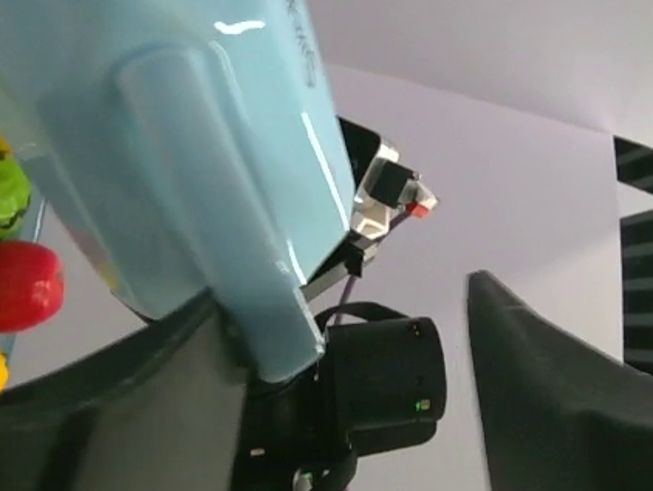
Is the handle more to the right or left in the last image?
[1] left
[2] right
[1] left
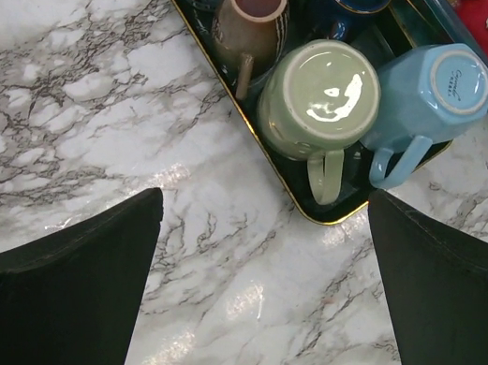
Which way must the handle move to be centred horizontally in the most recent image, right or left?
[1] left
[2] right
[1] left
